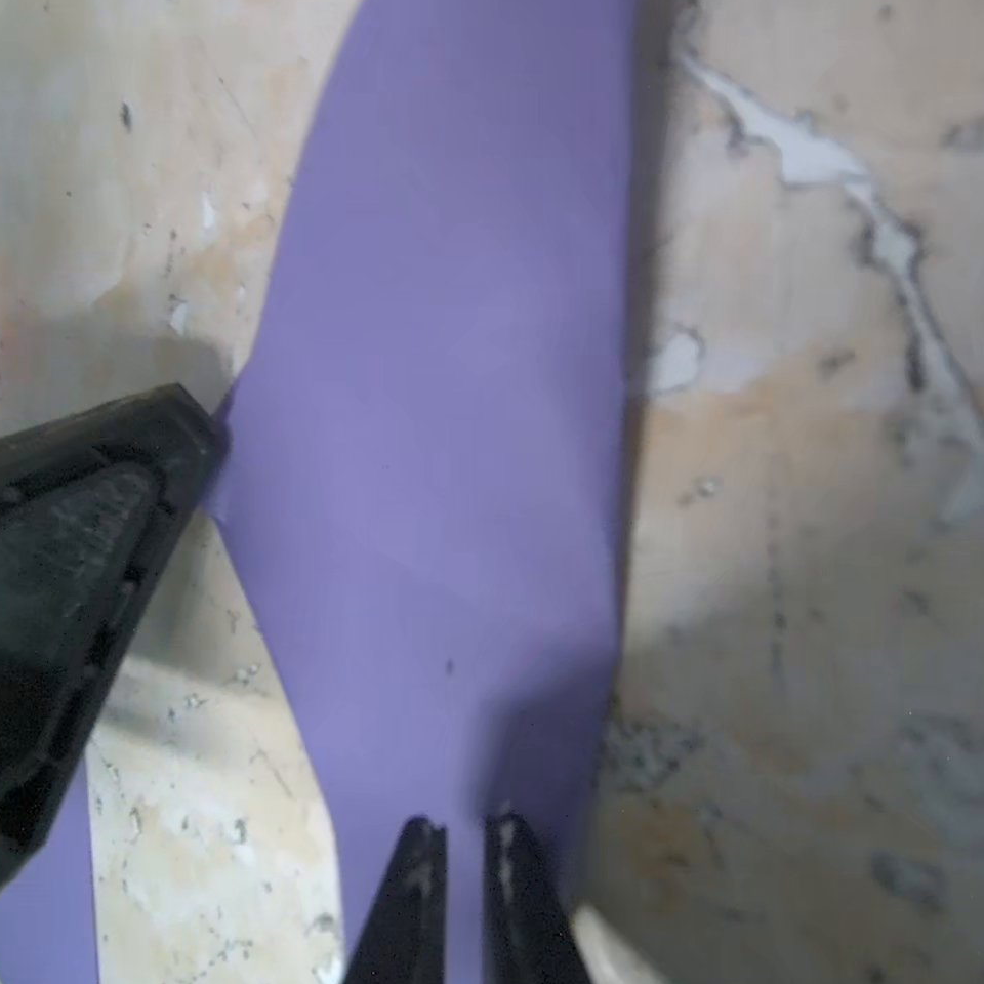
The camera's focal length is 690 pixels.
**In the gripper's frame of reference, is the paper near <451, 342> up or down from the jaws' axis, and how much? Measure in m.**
up: 0.058

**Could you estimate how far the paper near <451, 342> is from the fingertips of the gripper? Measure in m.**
0.067

